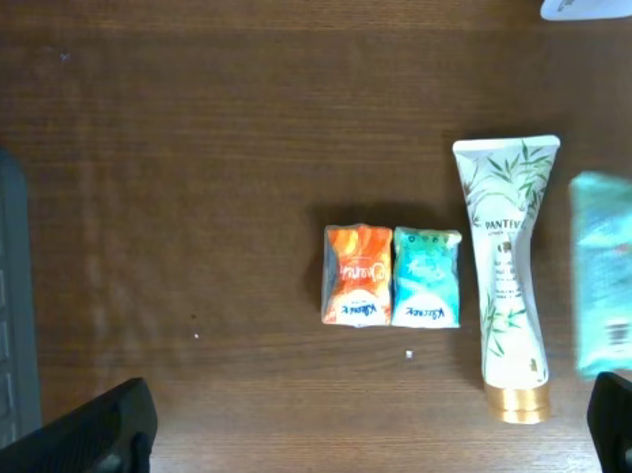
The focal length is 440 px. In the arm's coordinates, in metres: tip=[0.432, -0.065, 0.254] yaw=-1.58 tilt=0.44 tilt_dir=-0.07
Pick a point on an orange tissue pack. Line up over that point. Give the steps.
Orange tissue pack: at (357, 258)
Going straight down, the gripper lands at: (366, 284)
Error right in the image ≈ -0.006 m
Error up in the image ≈ 0.020 m
Image right, in the arm's axes = (cos(yaw), sin(yaw)) = (cos(-1.58), sin(-1.58)) = (-0.009, -1.000)
Image up, in the arm's axes = (-sin(yaw), cos(yaw)) = (1.000, -0.009)
Move = error right × image right + error up × image up = -0.006 × (-0.009, -1.000) + 0.020 × (1.000, -0.009) = (0.020, 0.006) m
Target = tip + move = (0.432, -0.065) + (0.020, 0.006) = (0.452, -0.059) m
Distance to move = √(0.020² + 0.006²) = 0.021 m
Lined up before the move (within 0.02 m)? 0.021 ≥ 0.02, so no
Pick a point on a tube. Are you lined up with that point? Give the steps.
Tube: at (505, 164)
Going straight down, the gripper lands at: (366, 284)
Error right in the image ≈ 0.101 m
Error up in the image ≈ 0.089 m
Image right, in the arm's axes = (cos(yaw), sin(yaw)) = (cos(-1.58), sin(-1.58)) = (-0.009, -1.000)
Image up, in the arm's axes = (-sin(yaw), cos(yaw)) = (1.000, -0.009)
Move = error right × image right + error up × image up = 0.101 × (-0.009, -1.000) + 0.089 × (1.000, -0.009) = (0.088, -0.102) m
Target = tip + move = (0.432, -0.065) + (0.088, -0.102) = (0.520, -0.167) m
Distance to move = √(0.088² + (-0.102)²) = 0.135 m
Lined up (within 0.02 m)? 0.135 ≥ 0.02, so no
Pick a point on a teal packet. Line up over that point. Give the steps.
Teal packet: at (426, 248)
Going straight down, the gripper lands at: (366, 284)
Error right in the image ≈ 0.045 m
Error up in the image ≈ 0.027 m
Image right, in the arm's axes = (cos(yaw), sin(yaw)) = (cos(-1.58), sin(-1.58)) = (-0.009, -1.000)
Image up, in the arm's axes = (-sin(yaw), cos(yaw)) = (1.000, -0.009)
Move = error right × image right + error up × image up = 0.045 × (-0.009, -1.000) + 0.027 × (1.000, -0.009) = (0.027, -0.045) m
Target = tip + move = (0.432, -0.065) + (0.027, -0.045) = (0.459, -0.110) m
Distance to move = √(0.027² + (-0.045)²) = 0.052 m
Lined up before the move (within 0.02 m)? 0.052 ≥ 0.02, so no
